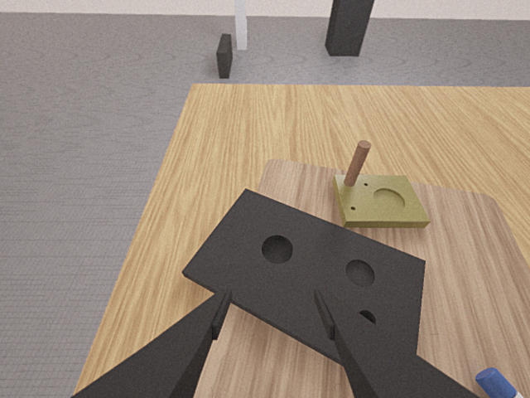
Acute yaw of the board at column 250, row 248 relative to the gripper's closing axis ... 27 deg
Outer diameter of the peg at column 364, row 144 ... 1.2 cm
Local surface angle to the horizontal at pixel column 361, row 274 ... 0 deg
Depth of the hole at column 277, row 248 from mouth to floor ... 0.9 cm
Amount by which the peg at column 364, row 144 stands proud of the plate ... 5.3 cm
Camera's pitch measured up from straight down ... 40 deg
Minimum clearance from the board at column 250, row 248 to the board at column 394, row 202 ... 0.7 cm
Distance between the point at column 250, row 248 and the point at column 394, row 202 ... 16.1 cm
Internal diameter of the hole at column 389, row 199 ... 3.2 cm
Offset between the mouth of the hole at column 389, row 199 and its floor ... 0.4 cm
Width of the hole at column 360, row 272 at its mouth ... 2.4 cm
